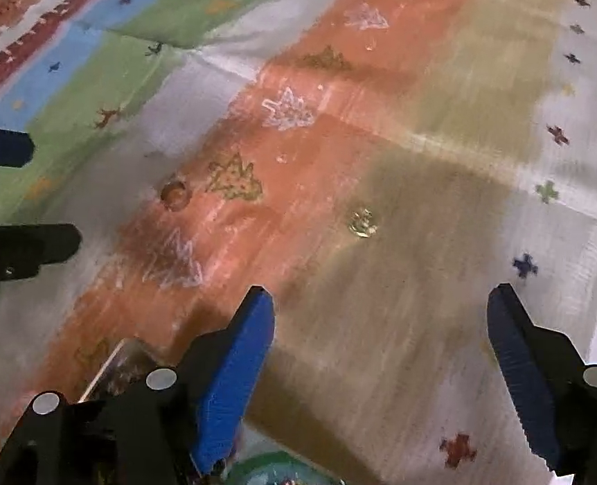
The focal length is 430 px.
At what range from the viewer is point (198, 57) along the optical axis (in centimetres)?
32.9

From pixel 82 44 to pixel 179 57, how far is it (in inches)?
5.57

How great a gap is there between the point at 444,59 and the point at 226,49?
185 millimetres

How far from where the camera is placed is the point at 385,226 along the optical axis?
9.98 inches

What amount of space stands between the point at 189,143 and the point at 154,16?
19.0 centimetres

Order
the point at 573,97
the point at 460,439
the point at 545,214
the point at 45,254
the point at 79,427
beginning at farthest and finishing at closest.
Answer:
the point at 573,97, the point at 545,214, the point at 460,439, the point at 45,254, the point at 79,427

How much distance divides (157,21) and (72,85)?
106 mm

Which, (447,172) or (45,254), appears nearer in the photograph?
(45,254)

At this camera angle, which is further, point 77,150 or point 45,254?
point 77,150

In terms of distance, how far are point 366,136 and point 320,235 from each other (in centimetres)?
8.0

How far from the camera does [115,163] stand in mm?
290

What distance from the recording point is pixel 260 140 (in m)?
0.290

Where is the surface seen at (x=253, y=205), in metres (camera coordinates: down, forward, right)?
(-0.023, 0.268, -0.029)

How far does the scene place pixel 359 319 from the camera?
0.758 feet

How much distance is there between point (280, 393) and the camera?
0.717 feet

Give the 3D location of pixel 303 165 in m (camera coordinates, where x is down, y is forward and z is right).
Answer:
(-0.051, 0.279, 0.003)

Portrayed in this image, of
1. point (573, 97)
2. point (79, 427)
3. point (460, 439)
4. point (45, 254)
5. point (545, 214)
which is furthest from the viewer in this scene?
point (573, 97)

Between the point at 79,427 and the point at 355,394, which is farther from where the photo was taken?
the point at 355,394

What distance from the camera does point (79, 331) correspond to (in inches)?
9.08

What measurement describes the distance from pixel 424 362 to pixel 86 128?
0.998 feet

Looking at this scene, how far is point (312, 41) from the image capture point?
0.332 m

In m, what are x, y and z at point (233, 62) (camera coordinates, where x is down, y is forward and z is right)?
(-0.143, 0.324, -0.057)

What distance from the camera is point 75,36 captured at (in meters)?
0.382
